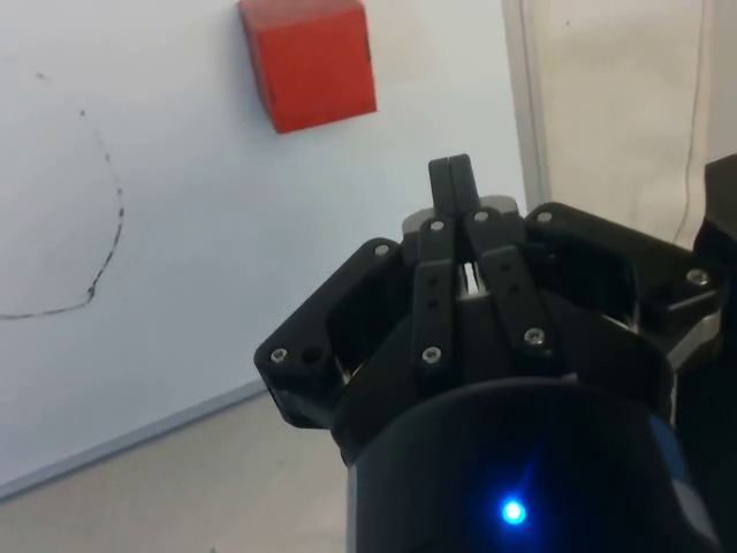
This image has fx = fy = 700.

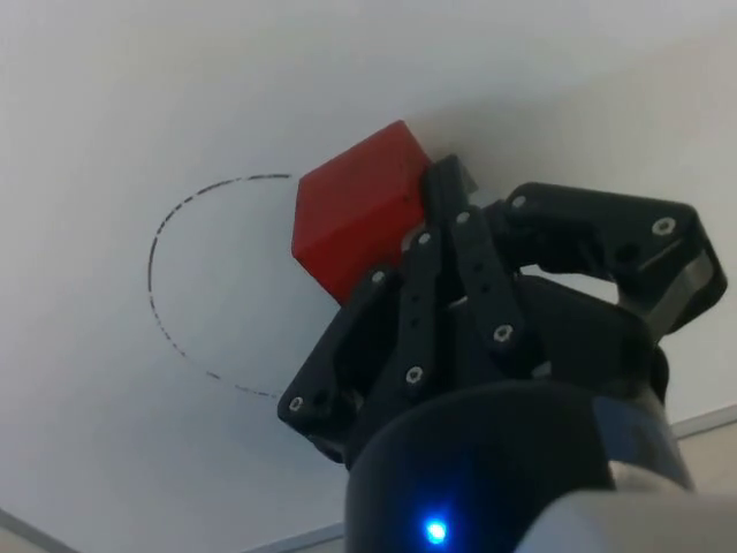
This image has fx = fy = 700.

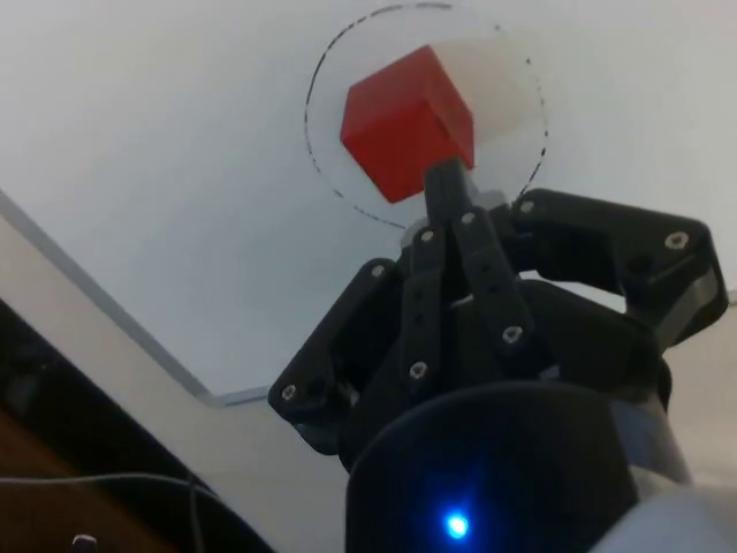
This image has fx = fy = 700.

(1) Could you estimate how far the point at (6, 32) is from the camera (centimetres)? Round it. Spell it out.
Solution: thirty-seven centimetres
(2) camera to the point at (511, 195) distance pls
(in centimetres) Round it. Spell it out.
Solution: forty-one centimetres
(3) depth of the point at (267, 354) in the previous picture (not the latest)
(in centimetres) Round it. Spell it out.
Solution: thirty-five centimetres
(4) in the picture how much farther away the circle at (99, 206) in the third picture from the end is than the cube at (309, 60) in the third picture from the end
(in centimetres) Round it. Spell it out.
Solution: six centimetres
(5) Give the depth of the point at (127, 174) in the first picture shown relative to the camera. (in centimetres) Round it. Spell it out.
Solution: thirty-seven centimetres
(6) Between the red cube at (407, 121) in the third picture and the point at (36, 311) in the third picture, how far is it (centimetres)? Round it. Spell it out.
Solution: thirty-eight centimetres
